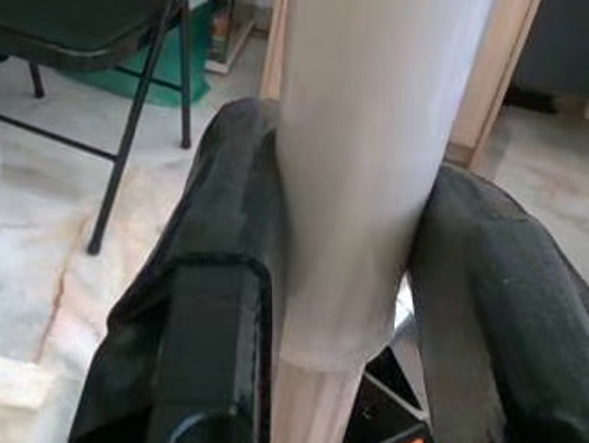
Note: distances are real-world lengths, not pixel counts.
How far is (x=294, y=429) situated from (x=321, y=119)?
8.0 cm

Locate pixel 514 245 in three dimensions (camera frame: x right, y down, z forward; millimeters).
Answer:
(23, 3, 75)

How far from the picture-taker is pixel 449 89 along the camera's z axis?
77 millimetres

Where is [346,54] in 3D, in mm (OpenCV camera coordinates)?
(5, -17, 72)

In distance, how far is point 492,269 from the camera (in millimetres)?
72

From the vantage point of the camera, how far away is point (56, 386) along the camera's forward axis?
45.92 inches

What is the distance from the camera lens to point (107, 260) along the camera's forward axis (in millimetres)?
1410

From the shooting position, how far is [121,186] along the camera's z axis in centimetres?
159.0

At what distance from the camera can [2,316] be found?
1.239 metres

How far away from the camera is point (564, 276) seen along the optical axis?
72mm

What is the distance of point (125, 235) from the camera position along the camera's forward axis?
4.844 feet

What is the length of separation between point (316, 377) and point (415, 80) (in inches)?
2.22

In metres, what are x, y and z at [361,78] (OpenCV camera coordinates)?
(0.007, -0.015, 0.073)

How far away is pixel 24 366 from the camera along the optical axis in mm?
1172
